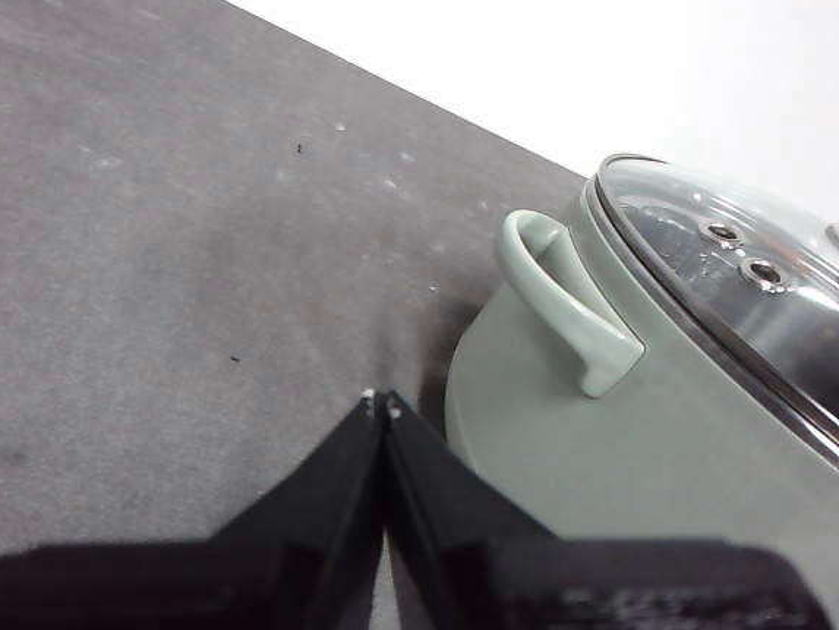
Input: Could you tell me the side and height adjustment to line the gripper up with the lid?
1: 119 millimeters to the left; 1 millimeter up
2: 119 millimeters to the right; 1 millimeter up
Output: 2
Input: how far is the pot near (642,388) in front of gripper along the direction its pointing
1: 405 millimeters
2: 222 millimeters
3: 122 millimeters
4: 67 millimeters
Output: 4
Input: Hey, is the hand aimed at the pot to within about 51 millimeters?
1: No
2: Yes
Output: 1
